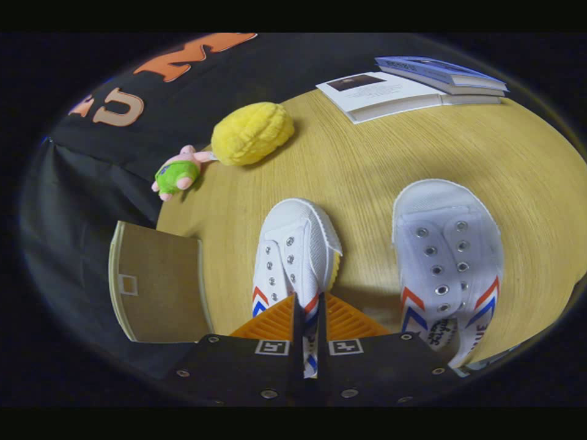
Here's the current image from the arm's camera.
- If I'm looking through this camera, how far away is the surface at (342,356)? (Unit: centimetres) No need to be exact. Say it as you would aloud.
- six centimetres
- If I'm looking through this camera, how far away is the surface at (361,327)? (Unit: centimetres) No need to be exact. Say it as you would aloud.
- nine centimetres
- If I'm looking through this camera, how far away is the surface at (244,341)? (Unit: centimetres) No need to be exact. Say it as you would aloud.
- seven centimetres
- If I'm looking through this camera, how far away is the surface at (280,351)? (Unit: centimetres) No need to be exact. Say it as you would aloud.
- six centimetres
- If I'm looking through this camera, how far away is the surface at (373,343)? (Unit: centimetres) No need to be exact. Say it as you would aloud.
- six centimetres
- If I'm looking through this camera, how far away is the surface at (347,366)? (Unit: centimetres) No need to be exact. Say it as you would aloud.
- five centimetres
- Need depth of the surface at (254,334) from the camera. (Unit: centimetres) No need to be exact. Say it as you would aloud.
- eight centimetres
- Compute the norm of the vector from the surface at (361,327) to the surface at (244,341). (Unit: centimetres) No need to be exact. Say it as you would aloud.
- six centimetres
